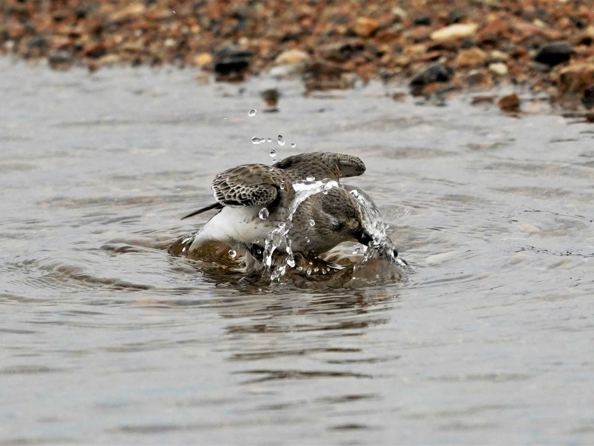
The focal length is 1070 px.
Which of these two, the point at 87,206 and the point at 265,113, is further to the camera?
the point at 265,113

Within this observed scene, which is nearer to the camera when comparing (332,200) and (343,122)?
(332,200)

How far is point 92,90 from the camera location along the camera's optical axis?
14.9 metres

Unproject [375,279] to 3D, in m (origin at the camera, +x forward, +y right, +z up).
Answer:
(7.24, 0.53, -0.39)

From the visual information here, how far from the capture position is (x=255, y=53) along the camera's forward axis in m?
15.7

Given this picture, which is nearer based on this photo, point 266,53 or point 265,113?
point 265,113

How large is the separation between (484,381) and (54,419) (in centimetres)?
192

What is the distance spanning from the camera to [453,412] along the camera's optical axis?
447cm

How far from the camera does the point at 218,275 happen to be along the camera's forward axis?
308 inches

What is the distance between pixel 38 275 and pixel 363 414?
143 inches

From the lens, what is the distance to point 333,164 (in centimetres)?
849

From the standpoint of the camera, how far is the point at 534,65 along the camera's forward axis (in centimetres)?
1309

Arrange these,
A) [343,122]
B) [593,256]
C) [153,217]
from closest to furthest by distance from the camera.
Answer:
[593,256] < [153,217] < [343,122]

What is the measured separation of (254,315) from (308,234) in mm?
1357

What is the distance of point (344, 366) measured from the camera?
5.18 m

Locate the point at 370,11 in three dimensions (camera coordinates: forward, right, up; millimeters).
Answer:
(16557, 1136, 3276)

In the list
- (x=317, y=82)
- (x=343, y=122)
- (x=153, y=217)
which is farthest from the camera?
(x=317, y=82)

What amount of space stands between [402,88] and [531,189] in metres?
4.38

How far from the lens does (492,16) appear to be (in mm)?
15096

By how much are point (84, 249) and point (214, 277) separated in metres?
1.17

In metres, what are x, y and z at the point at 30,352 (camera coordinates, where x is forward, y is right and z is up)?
(5.58, -1.39, -0.68)

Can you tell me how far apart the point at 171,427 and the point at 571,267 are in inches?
139

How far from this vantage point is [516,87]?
12753 mm
